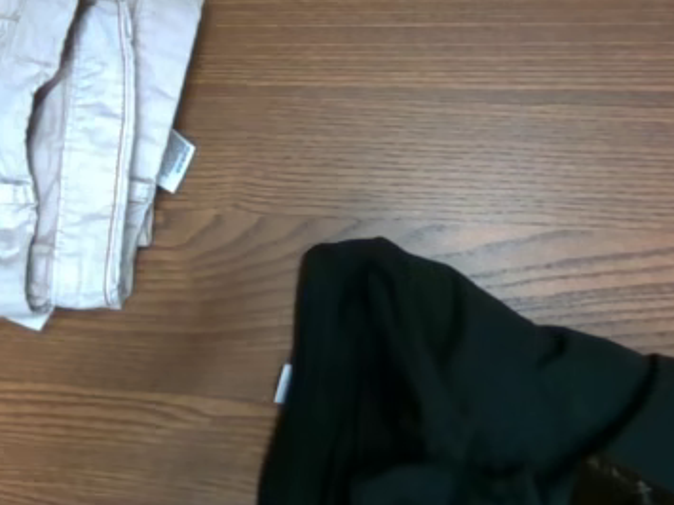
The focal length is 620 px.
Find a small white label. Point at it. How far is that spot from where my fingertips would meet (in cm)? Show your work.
Where the fingertips would meet: at (273, 479), depth ≈ 9.5 cm
Small white label: at (177, 156), depth ≈ 41.0 cm
Ahead = object depth - fingertip depth = 41.0 - 9.5 = 31.5 cm
Right of the fingertips ≈ -6.7 cm
Down from the fingertips ≈ -10.3 cm
Distance = √(ahead² + right² + down²) = √(31.5² + (-6.7)² + (-10.3)²) = 33.8 cm
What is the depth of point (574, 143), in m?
0.401
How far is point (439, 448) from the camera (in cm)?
37.4
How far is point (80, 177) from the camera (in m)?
0.347
